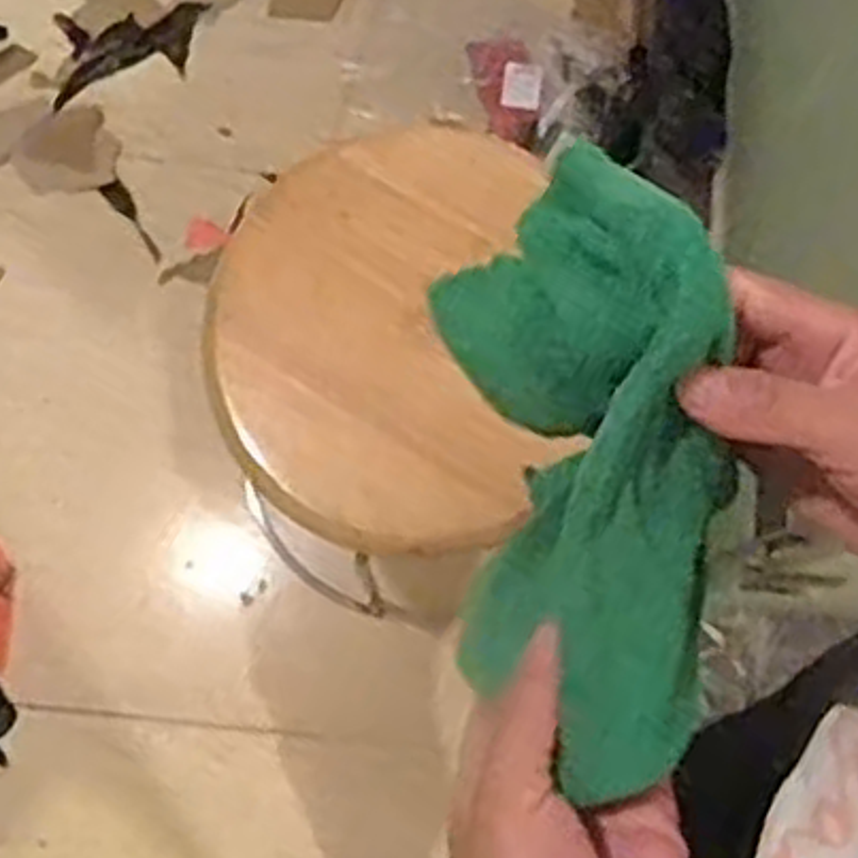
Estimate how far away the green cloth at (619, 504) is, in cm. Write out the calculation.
Endpoints: (578, 137), (628, 802)
True size ≈ 20.0 cm
Size in the image = √((628 - 578)² + (802 - 137)²) = 667 px
Focal length ≈ 1300 px
Distance from the camera = focal length × true size / size in the image = 1300 × 20.0 / 667 = 39.0 cm
